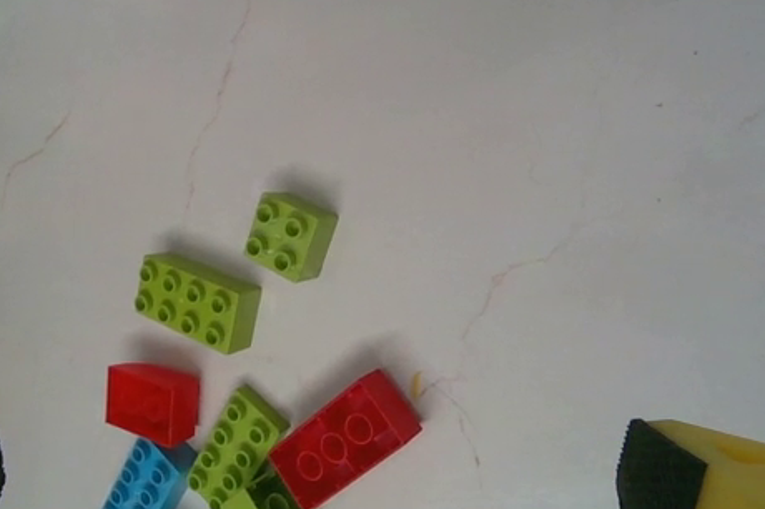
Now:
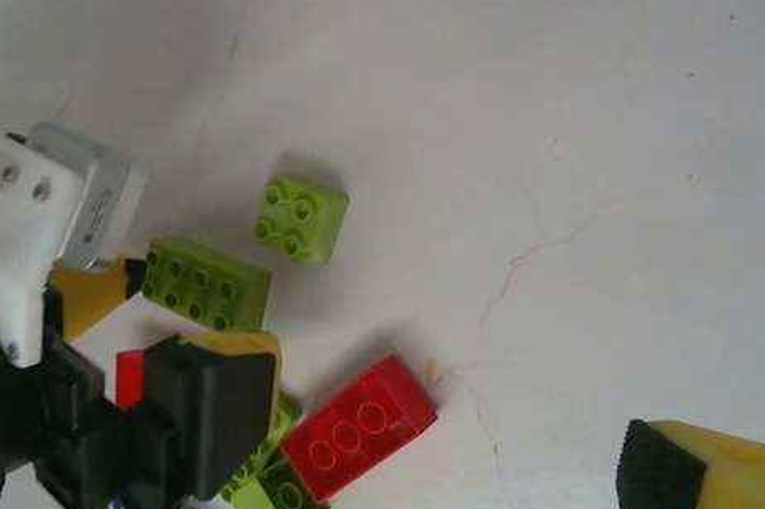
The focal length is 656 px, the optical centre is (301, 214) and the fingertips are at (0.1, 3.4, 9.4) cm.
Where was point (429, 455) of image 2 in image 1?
[414, 465]
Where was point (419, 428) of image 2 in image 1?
[404, 439]
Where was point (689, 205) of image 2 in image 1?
[661, 226]
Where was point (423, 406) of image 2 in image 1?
[408, 418]
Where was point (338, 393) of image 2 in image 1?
[326, 405]
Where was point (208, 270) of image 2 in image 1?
[200, 285]
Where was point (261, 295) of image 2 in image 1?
[252, 310]
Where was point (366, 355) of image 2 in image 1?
[353, 368]
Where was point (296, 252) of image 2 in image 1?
[287, 268]
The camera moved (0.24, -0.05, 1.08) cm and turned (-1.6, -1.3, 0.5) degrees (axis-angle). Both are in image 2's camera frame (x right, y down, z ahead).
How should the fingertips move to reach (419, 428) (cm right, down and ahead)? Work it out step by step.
Match in image 1: (404, 439)
Lens distortion: small
Corrected for the turn = (404, 439) rotated by (1.6, 1.3, -0.5) degrees = (420, 419)
Disparity in y = 419 - 428 = -9 px, too small to triangulate
Depth ≈ 25.2 cm
Right of the camera = (x - centre x) * depth / focal length = (419 - 301) * 25.2 / 656 = 4.5 cm
Down from the camera = (y - centre y) * depth / focal length = (428 - 214) * 25.2 / 656 = 8.2 cm
Offset = (right, down, depth) - fingertips = (4.5, 8.2, 25.2) - (0.1, 3.4, 9.4) = (4.4, 4.8, 15.8) cm
Would the fingertips close on that exact spot? no
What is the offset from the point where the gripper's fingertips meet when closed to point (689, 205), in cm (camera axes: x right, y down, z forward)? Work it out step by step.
Match in image 1: (661, 226)
Lens distortion: small
Corrected for the turn = (661, 226) rotated by (1.6, 1.3, -0.5) degrees = (681, 204)
Disparity in x = 681 - 689 = -8 px, too small to triangulate
Depth ≈ 21.5 cm
Right of the camera ≈ 12.9 cm
Down from the camera ≈ -0.3 cm
Offset = (right, down, depth) - fingertips = (12.9, -0.3, 21.5) - (0.1, 3.4, 9.4) = (12.8, -3.7, 12.1) cm
Would the fingertips close on that exact spot? no
